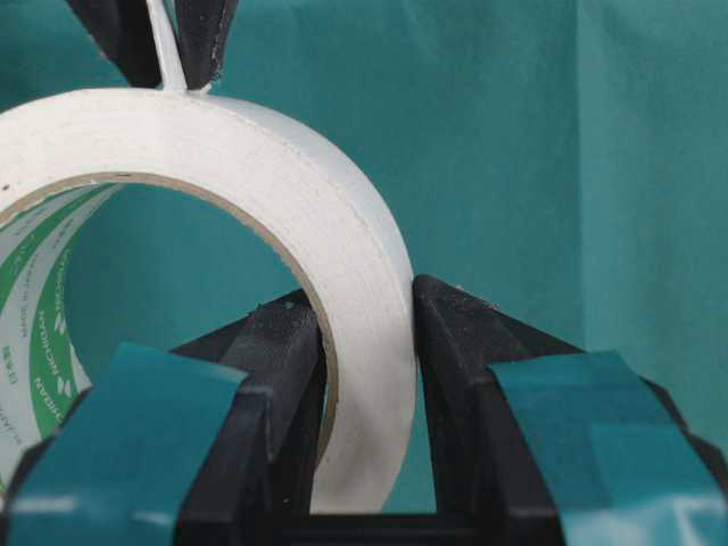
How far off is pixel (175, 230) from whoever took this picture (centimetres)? about 30 centimetres
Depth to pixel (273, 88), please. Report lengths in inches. about 11 inches
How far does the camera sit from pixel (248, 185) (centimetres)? about 13 centimetres
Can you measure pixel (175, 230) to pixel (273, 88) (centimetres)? about 7 centimetres
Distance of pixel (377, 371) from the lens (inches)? about 5 inches
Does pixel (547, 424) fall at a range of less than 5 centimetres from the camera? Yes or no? no
